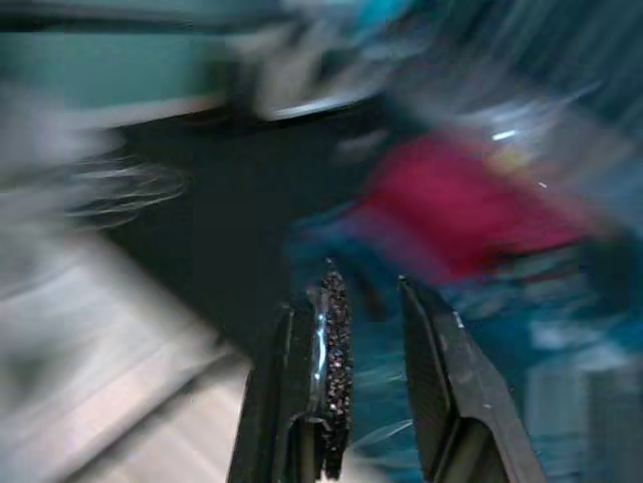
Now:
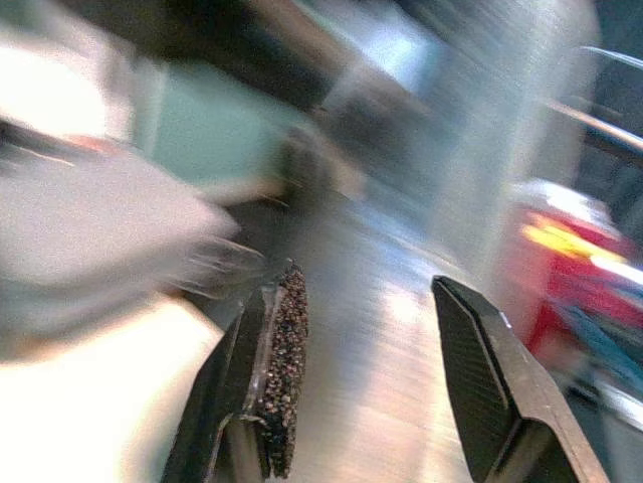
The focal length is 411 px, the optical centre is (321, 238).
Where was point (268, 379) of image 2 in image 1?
on the gripper
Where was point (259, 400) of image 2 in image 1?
on the gripper
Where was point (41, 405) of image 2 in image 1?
out of view
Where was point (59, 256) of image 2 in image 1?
out of view
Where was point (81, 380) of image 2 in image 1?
out of view
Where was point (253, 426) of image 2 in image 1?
on the gripper
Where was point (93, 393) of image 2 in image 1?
out of view
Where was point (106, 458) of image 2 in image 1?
out of view
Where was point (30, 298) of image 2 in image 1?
out of view
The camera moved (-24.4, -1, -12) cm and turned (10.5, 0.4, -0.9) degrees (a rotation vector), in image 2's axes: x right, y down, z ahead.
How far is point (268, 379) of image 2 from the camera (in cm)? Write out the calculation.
In image 1: it moves with the camera, so can't triangulate
Estimated depth ≈ 7.3 cm
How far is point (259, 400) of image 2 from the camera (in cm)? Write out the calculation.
In image 1: it moves with the camera, so can't triangulate
Estimated depth ≈ 6.8 cm
